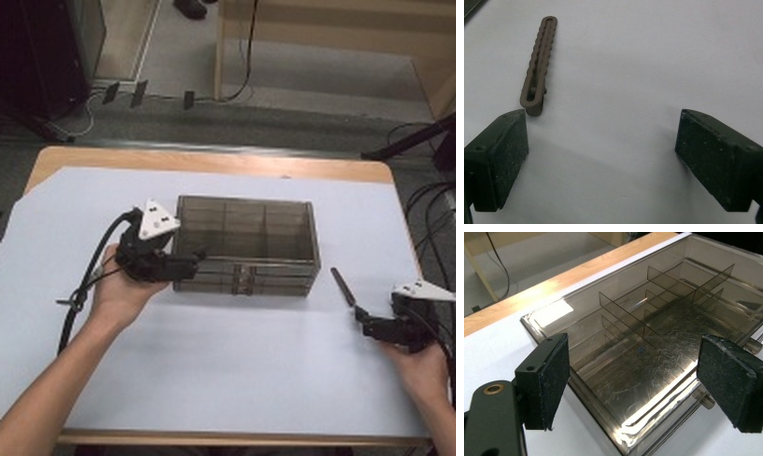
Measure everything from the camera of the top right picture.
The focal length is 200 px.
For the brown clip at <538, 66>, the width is 11 millimeters.
